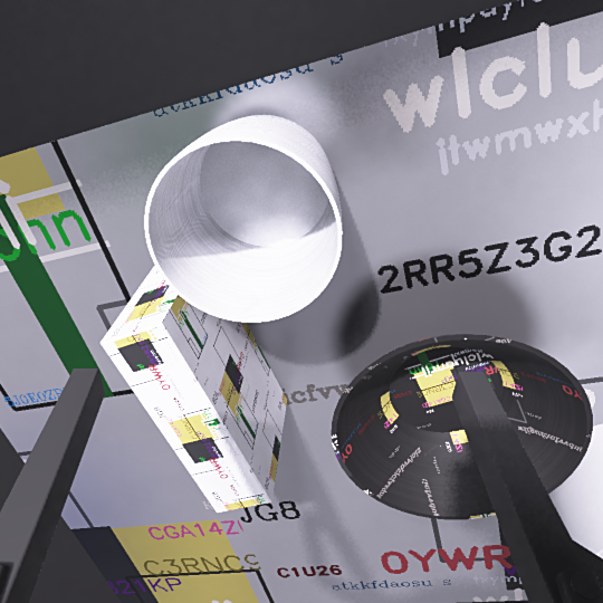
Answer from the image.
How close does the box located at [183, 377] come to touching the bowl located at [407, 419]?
About 3 cm.
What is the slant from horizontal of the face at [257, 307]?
About 89°.
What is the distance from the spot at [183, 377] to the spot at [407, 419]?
About 15 cm.
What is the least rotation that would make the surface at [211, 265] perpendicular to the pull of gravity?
About 85°.
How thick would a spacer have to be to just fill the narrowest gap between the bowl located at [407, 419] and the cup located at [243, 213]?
About 5 cm.
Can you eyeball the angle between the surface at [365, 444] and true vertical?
About 39°.
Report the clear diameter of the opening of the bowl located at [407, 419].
About 12 cm.
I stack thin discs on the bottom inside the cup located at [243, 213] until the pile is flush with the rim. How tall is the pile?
About 6 cm.
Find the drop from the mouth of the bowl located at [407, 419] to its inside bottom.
About 4 cm.
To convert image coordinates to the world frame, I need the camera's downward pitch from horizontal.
About 59°.
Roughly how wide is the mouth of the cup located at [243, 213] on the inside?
About 7 cm.
